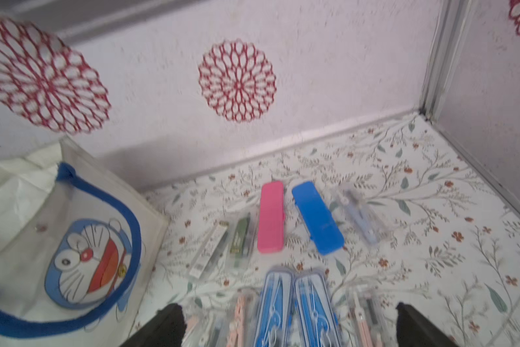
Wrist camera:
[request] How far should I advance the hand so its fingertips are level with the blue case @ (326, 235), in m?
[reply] 0.262
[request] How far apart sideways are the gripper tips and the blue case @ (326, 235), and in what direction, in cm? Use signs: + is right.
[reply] 6.3
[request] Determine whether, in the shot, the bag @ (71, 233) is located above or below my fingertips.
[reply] above
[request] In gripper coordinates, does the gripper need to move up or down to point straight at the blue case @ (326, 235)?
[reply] down
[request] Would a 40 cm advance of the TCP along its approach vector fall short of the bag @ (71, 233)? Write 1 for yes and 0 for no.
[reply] 0
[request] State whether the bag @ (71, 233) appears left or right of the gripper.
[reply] left
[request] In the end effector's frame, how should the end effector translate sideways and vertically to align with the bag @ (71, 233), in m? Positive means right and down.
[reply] -0.306, 0.093
